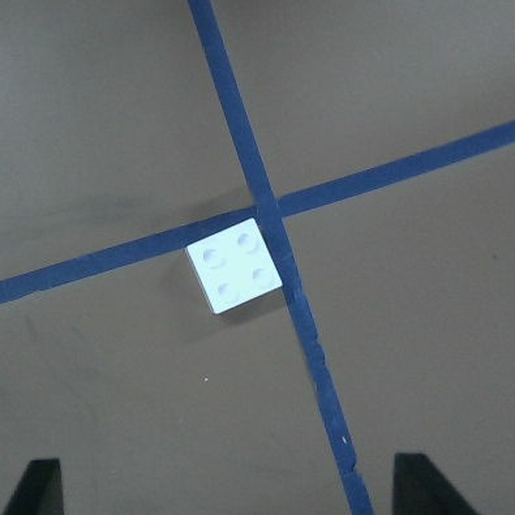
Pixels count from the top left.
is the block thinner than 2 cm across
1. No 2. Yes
1
